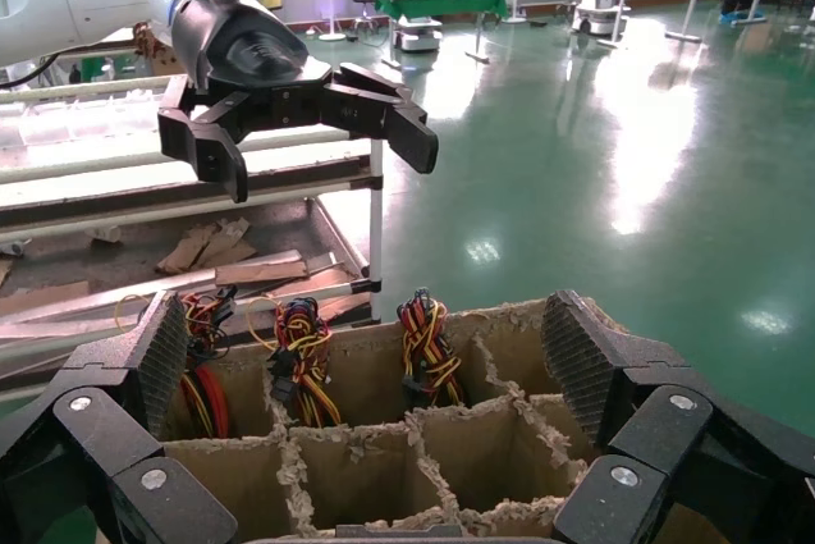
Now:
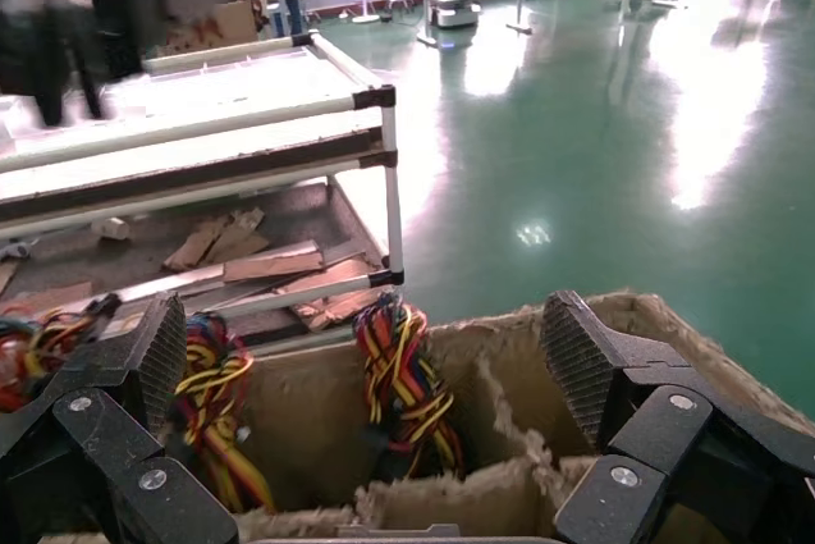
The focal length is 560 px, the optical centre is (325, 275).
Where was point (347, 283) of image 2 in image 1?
[331, 289]
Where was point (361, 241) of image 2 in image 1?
[340, 252]
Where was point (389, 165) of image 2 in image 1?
[375, 188]
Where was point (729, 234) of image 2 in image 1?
[657, 259]
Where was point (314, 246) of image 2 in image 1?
[297, 255]
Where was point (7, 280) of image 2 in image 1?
[3, 277]
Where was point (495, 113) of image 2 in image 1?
[453, 136]
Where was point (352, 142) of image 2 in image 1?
[344, 167]
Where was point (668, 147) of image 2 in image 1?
[608, 178]
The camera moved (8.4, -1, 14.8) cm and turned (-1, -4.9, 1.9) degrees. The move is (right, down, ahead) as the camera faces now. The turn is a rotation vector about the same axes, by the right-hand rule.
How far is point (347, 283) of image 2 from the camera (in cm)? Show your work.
In image 1: (331, 289)
Lens distortion: small
Without the rotation = (331, 289) rotated by (1, 4.9, -1.9) degrees = (379, 278)
Parallax in x = 379 - 347 = 32 px
Pixels from centre = 379 - 325 = 54 px
Depth = (focal length · move right - pixels from centre · move ahead) / parallax = (560 · 8.4 - 54 · 14.8) / 32 = (4704 - 799.2) / 32 = 3904.8 / 32 = 122.0 cm
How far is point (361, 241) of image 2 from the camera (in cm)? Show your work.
In image 1: (340, 252)
Lens distortion: small
Without the rotation = (340, 252) rotated by (1, 4.9, -1.9) degrees = (387, 241)
Parallax in x = 387 - 361 = 26 px
Pixels from centre = 387 - 325 = 62 px
Depth = (focal length · move right - pixels from centre · move ahead) / parallax = (560 · 8.4 - 62 · 14.8) / 26 = (4704 - 917.6) / 26 = 3786.4 / 26 = 145.6 cm
